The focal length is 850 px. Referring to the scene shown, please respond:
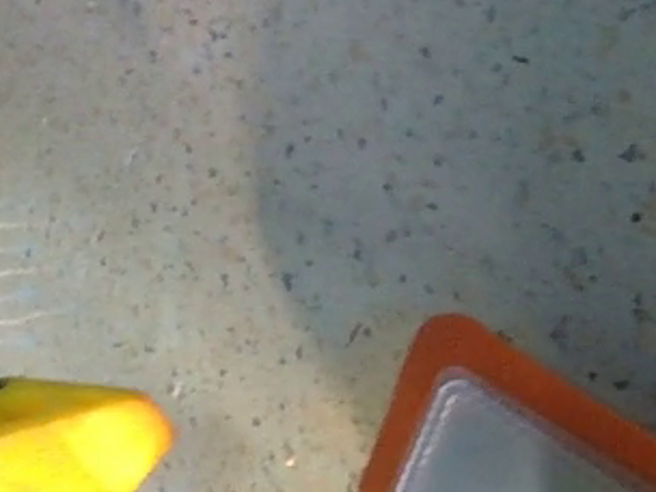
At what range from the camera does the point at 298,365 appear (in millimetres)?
188

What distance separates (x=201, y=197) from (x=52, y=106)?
0.108 meters

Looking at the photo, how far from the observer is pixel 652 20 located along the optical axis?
111 mm

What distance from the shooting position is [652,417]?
0.381 feet

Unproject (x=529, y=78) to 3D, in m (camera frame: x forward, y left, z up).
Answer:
(0.128, -0.030, 0.025)

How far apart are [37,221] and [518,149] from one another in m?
0.238

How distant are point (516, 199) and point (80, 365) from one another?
213mm

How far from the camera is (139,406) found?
183mm

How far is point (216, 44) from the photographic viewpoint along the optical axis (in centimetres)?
20.2

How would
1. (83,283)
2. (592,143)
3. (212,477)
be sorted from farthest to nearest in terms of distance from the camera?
(83,283)
(212,477)
(592,143)

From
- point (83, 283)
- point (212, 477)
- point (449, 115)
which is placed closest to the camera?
point (449, 115)

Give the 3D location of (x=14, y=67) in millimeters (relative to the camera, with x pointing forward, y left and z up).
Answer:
(327, 119, 67)

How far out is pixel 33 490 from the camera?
0.178 metres

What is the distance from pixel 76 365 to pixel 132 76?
0.118 metres

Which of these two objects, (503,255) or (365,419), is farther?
(365,419)

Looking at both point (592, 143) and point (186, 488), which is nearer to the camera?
point (592, 143)

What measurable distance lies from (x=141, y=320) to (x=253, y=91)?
0.094m

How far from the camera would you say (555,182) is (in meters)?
0.126

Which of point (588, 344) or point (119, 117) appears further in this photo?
point (119, 117)

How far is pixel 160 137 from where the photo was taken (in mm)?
230

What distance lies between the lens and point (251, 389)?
0.206m

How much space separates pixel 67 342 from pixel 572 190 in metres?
0.234

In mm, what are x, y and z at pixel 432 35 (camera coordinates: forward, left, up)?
(144, -18, 35)
